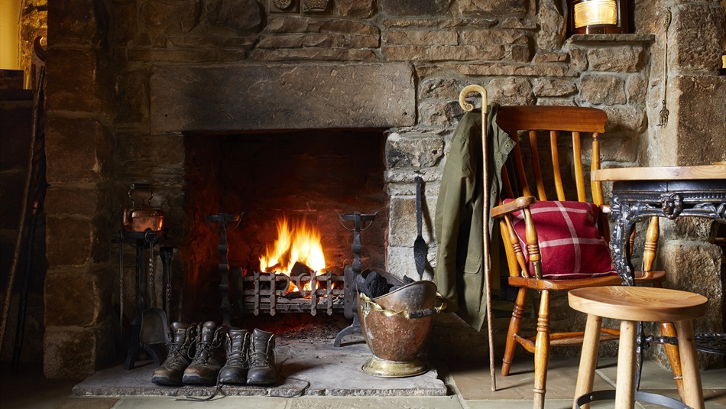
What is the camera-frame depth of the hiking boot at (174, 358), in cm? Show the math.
Edge pixels: (188, 324), (166, 385)
Real size parallel to the image plane ≈ 29.3 cm
Size in the image = sqrt((188 - 166)^2 + (385 - 324)^2) = 65 px
Focal length ≈ 590 px
Distance from the camera = focal length * real size / size in the image = 590 * 29.3 / 65 = 266.0 cm
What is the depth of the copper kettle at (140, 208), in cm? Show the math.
Edge pixels: (143, 183), (143, 233)
Real size parallel to the image plane ≈ 23.2 cm
Size in the image = 233 - 183 = 50 px
Distance from the camera = focal length * real size / size in the image = 590 * 23.2 / 50 = 273.8 cm
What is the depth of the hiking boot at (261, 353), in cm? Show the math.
Edge pixels: (265, 331), (261, 385)
Real size parallel to the image plane ≈ 23.8 cm
Size in the image = sqrt((265 - 261)^2 + (385 - 331)^2) = 54 px
Distance from the camera = focal length * real size / size in the image = 590 * 23.8 / 54 = 260.0 cm
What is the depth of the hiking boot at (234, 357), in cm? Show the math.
Edge pixels: (239, 329), (231, 384)
Real size parallel to the image plane ≈ 24.6 cm
Size in the image = sqrt((239 - 231)^2 + (384 - 329)^2) = 56 px
Distance from the camera = focal length * real size / size in the image = 590 * 24.6 / 56 = 259.2 cm
